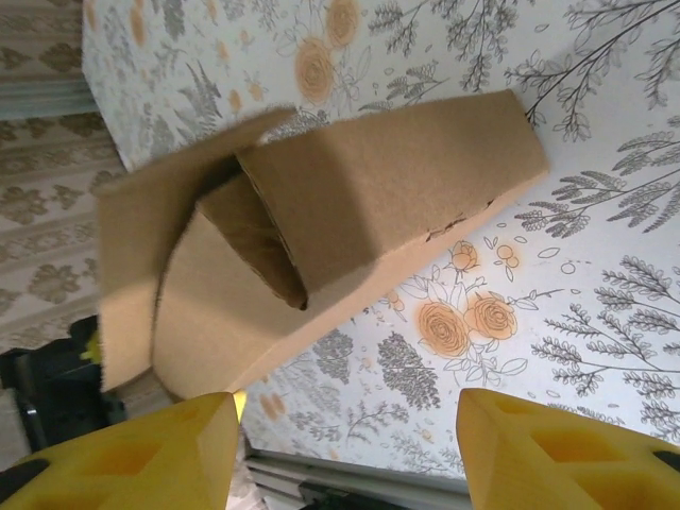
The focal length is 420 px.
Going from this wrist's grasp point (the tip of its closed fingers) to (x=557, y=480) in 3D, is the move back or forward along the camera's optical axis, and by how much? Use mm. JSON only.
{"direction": "back", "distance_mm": 35}

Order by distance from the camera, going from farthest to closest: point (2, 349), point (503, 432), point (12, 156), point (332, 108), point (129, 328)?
point (12, 156) → point (2, 349) → point (332, 108) → point (129, 328) → point (503, 432)

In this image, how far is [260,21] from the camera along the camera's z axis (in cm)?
30.9

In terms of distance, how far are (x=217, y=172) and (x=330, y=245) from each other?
0.03m

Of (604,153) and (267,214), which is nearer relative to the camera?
(267,214)

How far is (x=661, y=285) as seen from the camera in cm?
17.0

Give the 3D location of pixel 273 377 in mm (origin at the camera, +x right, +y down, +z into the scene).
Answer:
(-85, 151, 508)

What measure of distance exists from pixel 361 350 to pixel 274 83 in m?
0.23

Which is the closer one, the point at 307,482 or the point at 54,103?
the point at 307,482

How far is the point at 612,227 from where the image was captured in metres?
0.18

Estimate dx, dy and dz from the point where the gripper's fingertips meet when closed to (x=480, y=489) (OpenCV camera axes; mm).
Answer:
(26, 11, -12)

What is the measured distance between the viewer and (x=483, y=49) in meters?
0.19

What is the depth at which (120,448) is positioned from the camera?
0.07 m

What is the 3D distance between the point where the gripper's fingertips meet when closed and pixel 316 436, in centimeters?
41.3

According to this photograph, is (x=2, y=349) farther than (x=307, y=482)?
Yes

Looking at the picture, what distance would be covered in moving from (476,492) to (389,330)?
0.23 m

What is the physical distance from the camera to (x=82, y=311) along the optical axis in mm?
671

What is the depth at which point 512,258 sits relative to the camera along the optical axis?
0.22m

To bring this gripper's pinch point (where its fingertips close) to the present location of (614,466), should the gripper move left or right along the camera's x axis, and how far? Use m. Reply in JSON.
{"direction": "right", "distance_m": 0.039}

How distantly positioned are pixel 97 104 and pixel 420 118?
75.0 cm

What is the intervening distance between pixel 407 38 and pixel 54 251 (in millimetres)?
693

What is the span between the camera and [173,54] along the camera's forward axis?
1.426 ft

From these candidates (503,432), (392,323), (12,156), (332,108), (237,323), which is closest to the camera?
(503,432)

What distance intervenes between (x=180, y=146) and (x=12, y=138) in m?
0.42

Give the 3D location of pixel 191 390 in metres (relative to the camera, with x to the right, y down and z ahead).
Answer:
(-0.075, 0.068, 0.206)

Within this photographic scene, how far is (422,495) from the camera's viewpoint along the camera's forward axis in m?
0.35

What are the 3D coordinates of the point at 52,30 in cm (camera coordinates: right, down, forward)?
(-44.8, -34.6, 63.3)
